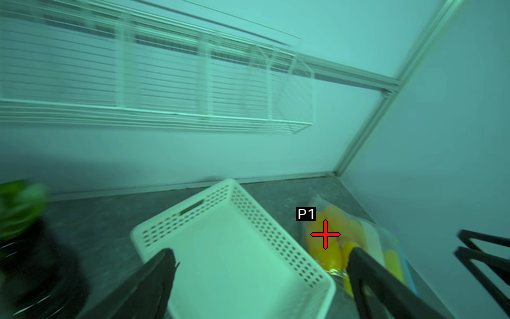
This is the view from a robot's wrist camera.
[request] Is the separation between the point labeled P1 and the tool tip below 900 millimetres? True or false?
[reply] True
